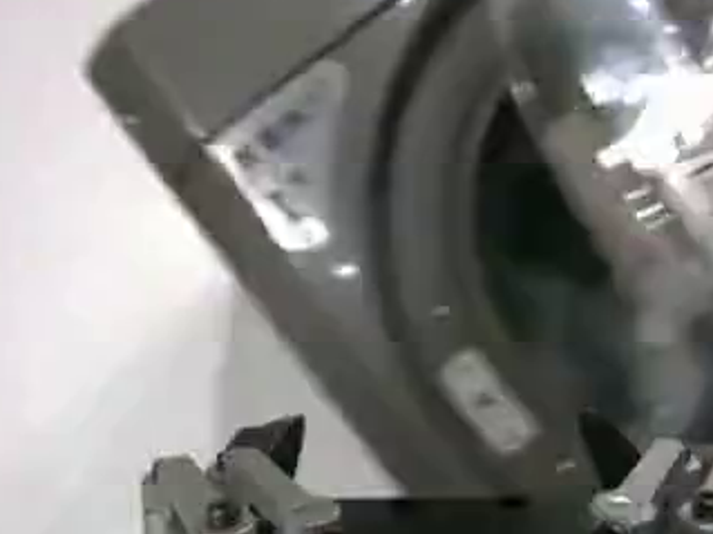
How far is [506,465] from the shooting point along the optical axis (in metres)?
0.522

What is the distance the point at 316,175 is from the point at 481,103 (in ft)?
0.462

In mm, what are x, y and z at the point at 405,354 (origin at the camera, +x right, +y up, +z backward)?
(37, -64, -542)

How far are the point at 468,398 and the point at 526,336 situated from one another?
2.62 inches

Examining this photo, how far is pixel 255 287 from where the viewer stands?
56.5cm

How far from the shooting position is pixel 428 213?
556 millimetres

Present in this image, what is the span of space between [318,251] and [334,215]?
30 mm

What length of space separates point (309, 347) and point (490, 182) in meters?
0.188

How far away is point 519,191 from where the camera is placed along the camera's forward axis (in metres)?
0.571

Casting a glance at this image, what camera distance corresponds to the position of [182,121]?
56.5 cm

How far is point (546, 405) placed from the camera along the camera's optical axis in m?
0.530

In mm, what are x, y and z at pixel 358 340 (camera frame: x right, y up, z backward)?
(3, -54, -547)

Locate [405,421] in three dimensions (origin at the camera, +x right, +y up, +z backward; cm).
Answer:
(3.7, -11.2, -53.8)

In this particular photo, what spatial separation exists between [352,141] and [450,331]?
6.42 inches

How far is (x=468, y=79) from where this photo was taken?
57.4cm

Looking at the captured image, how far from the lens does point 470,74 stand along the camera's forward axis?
1.884ft

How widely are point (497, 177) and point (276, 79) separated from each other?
0.614 ft

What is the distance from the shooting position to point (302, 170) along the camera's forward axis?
1.849 ft
